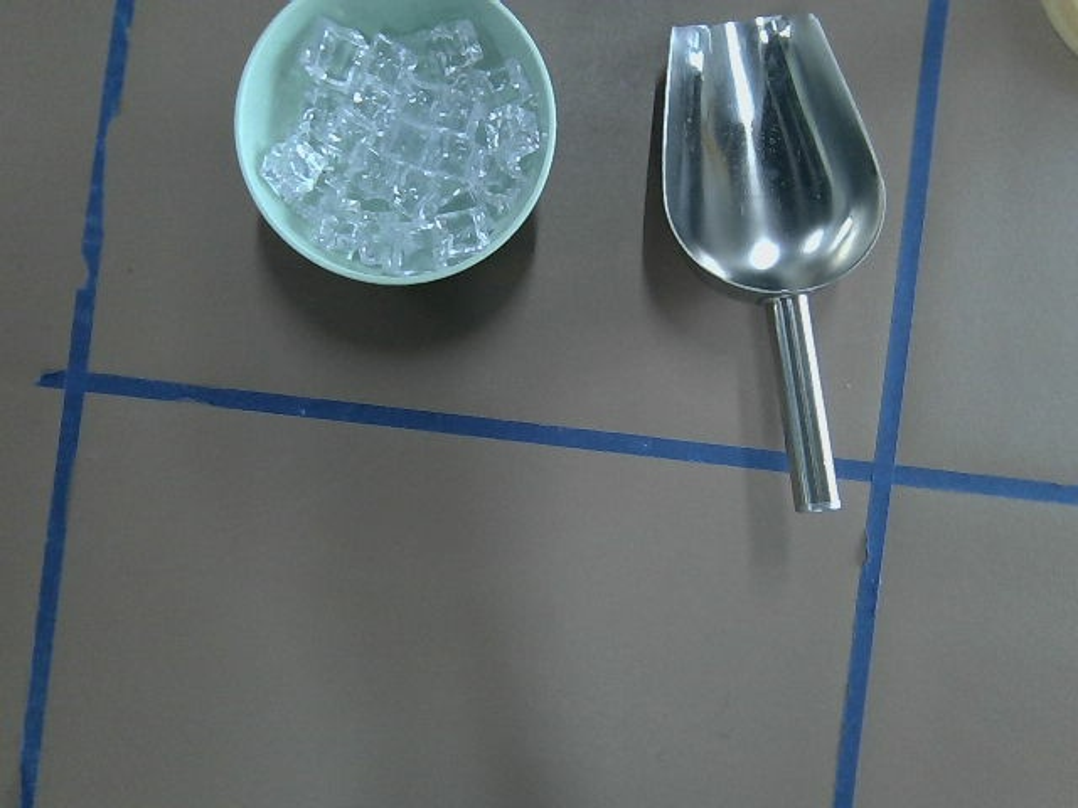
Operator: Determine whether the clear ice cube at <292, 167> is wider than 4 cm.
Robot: No.
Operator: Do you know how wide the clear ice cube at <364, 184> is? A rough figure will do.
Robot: 3 cm.
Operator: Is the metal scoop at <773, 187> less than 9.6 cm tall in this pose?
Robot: Yes.
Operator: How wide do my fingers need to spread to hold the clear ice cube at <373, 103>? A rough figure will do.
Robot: 2 cm.
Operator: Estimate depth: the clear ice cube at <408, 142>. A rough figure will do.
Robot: 35 cm.
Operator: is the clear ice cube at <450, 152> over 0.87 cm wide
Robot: Yes.
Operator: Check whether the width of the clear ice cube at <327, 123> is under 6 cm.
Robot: Yes.
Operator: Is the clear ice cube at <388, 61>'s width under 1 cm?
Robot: No.
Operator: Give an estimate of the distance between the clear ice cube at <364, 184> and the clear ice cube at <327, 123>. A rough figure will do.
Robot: 3 cm.
